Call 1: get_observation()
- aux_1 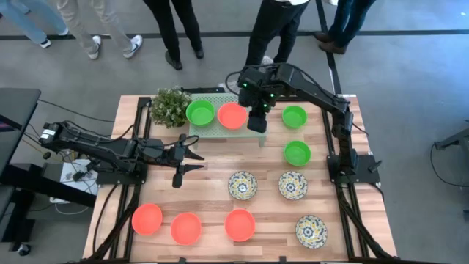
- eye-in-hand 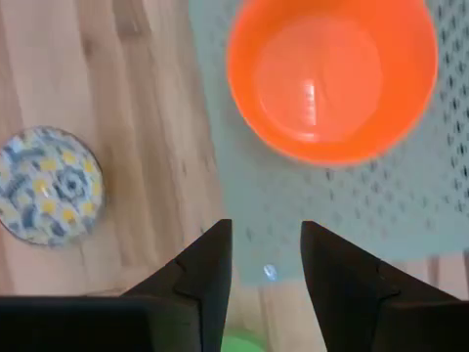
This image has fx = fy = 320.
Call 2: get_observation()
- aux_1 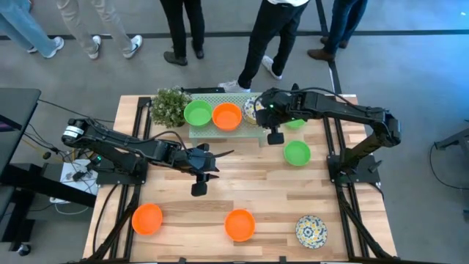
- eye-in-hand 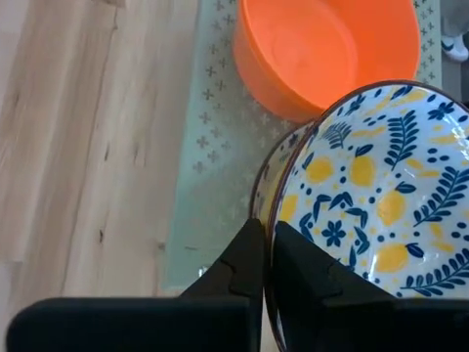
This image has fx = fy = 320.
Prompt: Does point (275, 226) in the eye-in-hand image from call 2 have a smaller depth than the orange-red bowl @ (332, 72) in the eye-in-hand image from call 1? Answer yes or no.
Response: yes

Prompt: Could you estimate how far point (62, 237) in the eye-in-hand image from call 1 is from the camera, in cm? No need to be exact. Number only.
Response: 34

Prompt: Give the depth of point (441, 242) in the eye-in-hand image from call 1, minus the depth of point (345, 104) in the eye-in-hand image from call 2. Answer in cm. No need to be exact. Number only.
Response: 11

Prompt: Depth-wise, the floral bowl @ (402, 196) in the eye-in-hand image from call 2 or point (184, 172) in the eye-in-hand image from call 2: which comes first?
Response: floral bowl @ (402, 196) in the eye-in-hand image from call 2

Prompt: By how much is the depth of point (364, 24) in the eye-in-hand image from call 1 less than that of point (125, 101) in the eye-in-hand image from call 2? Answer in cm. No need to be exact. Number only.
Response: 10

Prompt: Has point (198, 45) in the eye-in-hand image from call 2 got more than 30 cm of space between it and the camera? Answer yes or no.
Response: no

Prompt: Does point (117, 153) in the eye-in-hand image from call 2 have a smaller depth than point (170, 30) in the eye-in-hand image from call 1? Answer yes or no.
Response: yes

